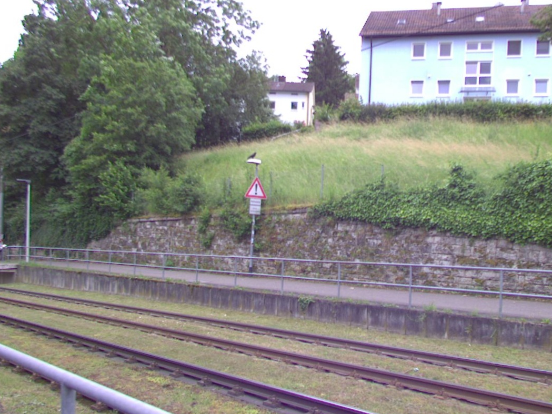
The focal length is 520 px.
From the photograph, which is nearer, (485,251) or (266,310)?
(485,251)

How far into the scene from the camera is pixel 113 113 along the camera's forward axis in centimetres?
2740

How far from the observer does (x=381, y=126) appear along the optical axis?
3006 cm

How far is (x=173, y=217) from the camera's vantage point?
77.3 feet

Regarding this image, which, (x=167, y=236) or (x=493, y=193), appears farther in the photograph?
(x=167, y=236)

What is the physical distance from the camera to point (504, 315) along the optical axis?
911cm

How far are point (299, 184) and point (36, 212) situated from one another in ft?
75.2

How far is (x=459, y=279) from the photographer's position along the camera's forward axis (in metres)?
12.8

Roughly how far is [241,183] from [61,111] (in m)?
19.3

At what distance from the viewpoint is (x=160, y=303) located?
17.8 meters

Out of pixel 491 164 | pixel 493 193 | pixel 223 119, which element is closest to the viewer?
pixel 493 193

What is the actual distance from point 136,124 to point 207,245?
9.72m

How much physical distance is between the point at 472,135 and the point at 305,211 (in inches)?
461

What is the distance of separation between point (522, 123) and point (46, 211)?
96.2 ft

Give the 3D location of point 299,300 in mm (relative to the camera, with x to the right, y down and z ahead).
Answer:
(595, 2224, 12857)

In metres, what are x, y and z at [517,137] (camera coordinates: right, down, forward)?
(11.06, -3.15, 23.09)

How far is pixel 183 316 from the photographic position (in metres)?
15.0

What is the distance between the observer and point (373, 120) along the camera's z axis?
33.4 meters

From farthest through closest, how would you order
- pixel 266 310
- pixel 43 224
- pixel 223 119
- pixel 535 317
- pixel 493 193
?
pixel 223 119
pixel 43 224
pixel 266 310
pixel 493 193
pixel 535 317

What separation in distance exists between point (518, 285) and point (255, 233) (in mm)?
9763

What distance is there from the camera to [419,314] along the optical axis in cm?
1023

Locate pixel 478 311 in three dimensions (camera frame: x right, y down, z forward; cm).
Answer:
(398, 199, 988)

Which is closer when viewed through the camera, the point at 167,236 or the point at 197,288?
the point at 197,288
